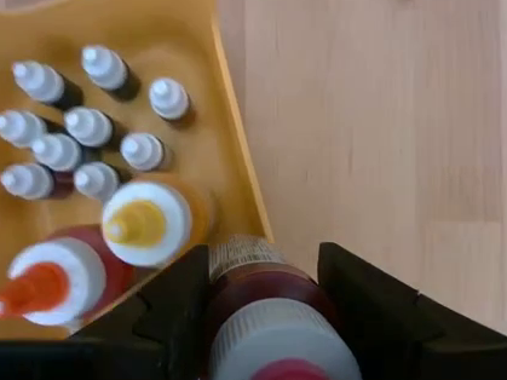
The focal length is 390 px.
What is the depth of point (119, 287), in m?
0.143
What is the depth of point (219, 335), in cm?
7.4
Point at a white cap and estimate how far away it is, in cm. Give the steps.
Location: (168, 97)
Endpoints: (168, 78), (168, 119)
Apparent size = 119 − 78 = 41 px
True size ≈ 2.0 cm
Distance = focal length × true size ÷ apparent size = 390 × 2.0 ÷ 41 = 19.0 cm
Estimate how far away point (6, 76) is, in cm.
20.0
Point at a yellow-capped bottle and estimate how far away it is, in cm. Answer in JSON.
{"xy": [157, 212], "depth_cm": 12.9}
